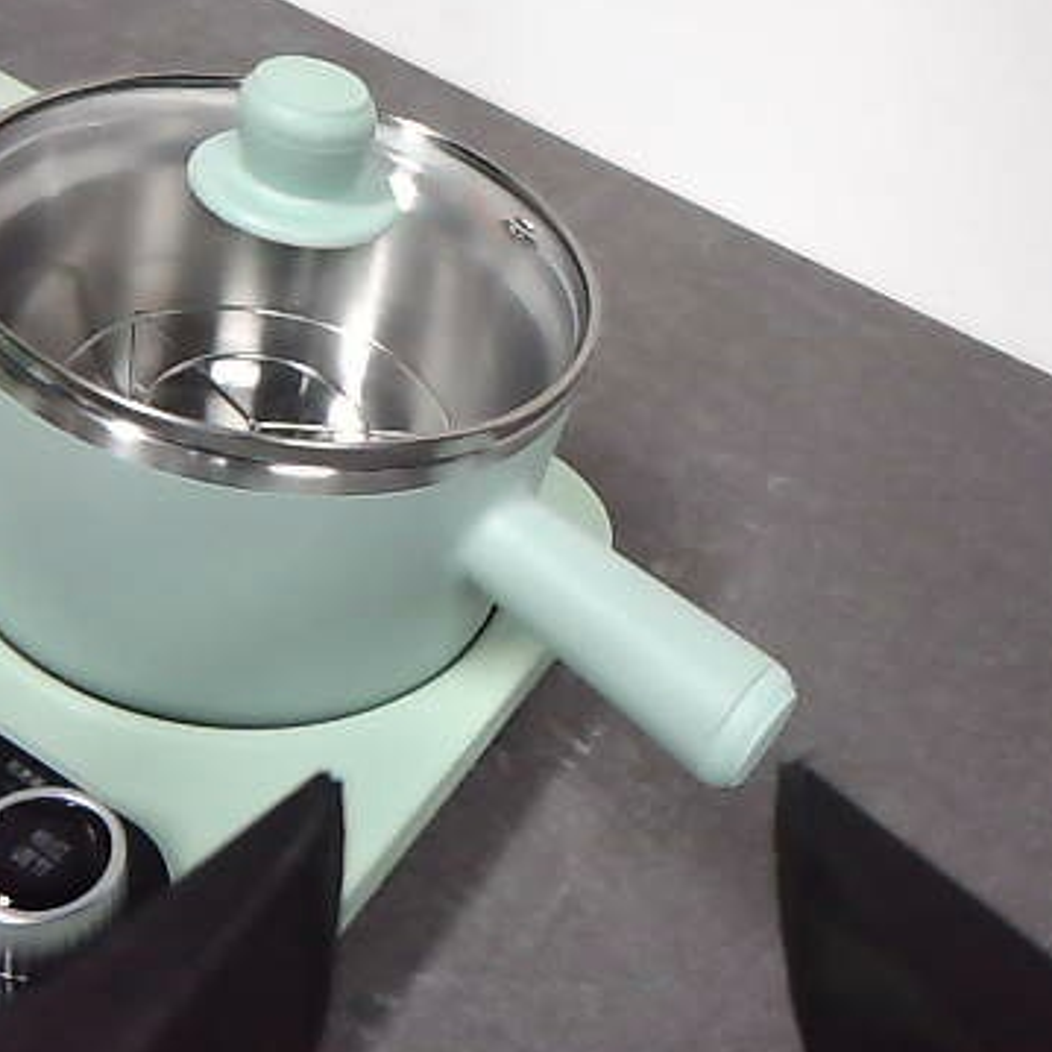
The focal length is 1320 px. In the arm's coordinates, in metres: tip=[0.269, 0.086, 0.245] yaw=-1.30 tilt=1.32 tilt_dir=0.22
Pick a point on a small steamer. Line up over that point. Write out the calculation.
Small steamer: pixel (186, 561)
Spot straight below the gripper: below the image
Offset right in the image ≈ -0.062 m
Offset up in the image ≈ 0.141 m
Image right, in the arm's axes = (cos(yaw), sin(yaw)) = (cos(-1.30), sin(-1.30)) = (0.267, -0.964)
Image up, in the arm's axes = (-sin(yaw), cos(yaw)) = (0.964, 0.267)
Move = offset right × image right + offset up × image up = -0.062 × (0.267, -0.964) + 0.141 × (0.964, 0.267) = (0.119, 0.097) m
New position = tip + move = (0.269, 0.086) + (0.119, 0.097) = (0.388, 0.183) m
Distance to move = √(0.119² + 0.097²) = 0.154 m
Already lined up (within 0.02 m)? 0.154 ≥ 0.02, so no
